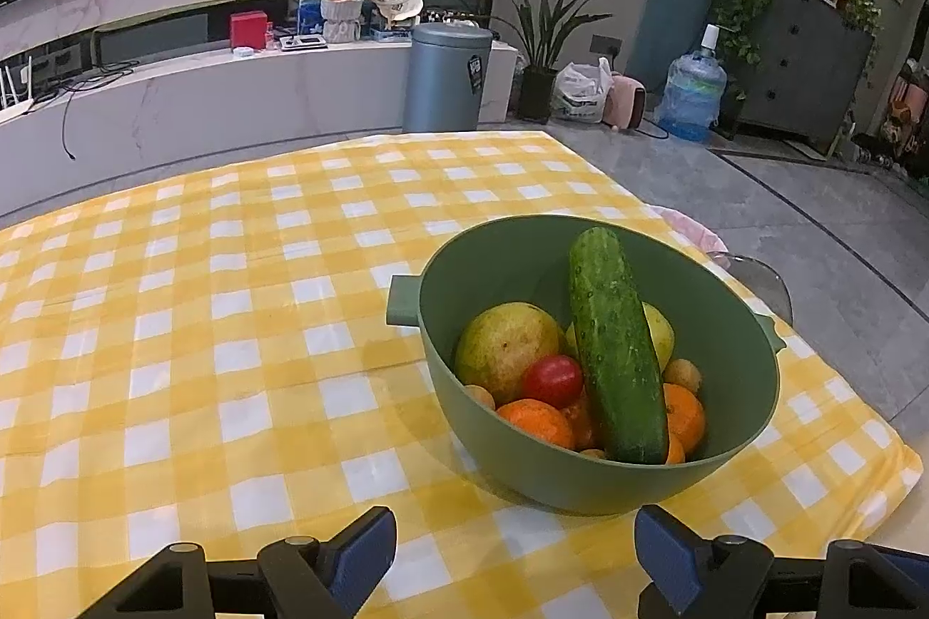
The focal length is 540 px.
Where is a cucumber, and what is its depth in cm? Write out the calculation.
Location: (613, 336)
Endpoints: (579, 357), (651, 340)
Apparent size = sqrt((651 - 579)^2 + (357 - 340)^2) = 74 px
Real size ≈ 3.5 cm
Depth = focal length * real size / apparent size = 540 * 3.5 / 74 = 25.5 cm
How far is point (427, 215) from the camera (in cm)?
45.5
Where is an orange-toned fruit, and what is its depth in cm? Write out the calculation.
Location: (541, 413)
Endpoints: (507, 403), (573, 436)
Apparent size = sqrt((573 - 507)^2 + (436 - 403)^2) = 74 px
Real size ≈ 3.4 cm
Depth = focal length * real size / apparent size = 540 * 3.4 / 74 = 24.8 cm
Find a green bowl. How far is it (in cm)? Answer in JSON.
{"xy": [498, 262], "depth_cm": 31.4}
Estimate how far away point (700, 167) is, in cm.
194.3
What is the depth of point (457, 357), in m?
0.288
